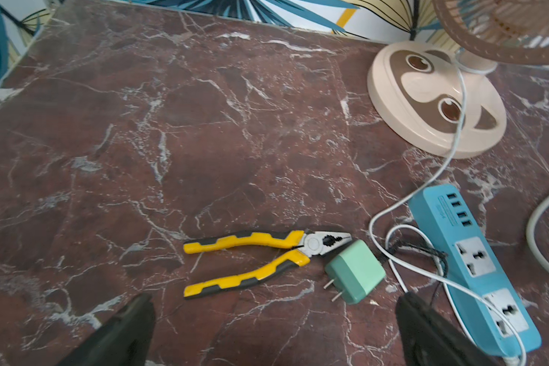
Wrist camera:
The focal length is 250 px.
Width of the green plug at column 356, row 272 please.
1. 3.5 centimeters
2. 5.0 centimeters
2. 5.0 centimeters
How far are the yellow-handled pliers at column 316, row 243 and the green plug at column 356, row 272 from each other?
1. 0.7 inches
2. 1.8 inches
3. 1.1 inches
2. 1.8 inches
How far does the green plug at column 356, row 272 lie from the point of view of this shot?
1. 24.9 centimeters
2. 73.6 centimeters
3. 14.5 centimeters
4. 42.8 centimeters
1. 24.9 centimeters
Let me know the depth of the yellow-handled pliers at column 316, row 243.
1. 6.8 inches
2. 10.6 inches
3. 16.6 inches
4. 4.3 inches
2. 10.6 inches
